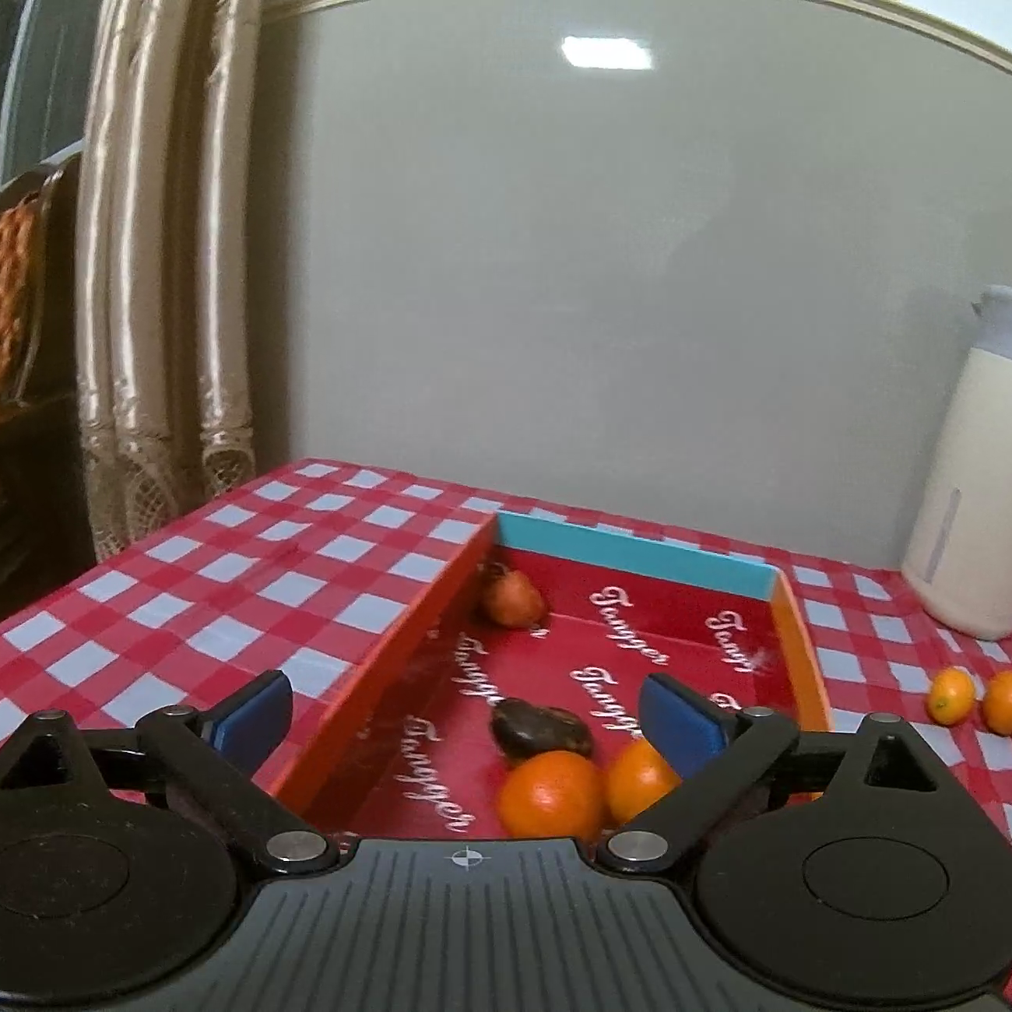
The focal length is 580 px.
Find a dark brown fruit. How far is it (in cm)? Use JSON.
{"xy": [526, 729], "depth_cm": 20.8}
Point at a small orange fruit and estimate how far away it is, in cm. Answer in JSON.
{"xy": [950, 701], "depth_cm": 23.0}
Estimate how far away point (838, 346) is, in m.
0.408
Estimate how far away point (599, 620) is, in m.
0.327
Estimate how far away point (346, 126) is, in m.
0.482
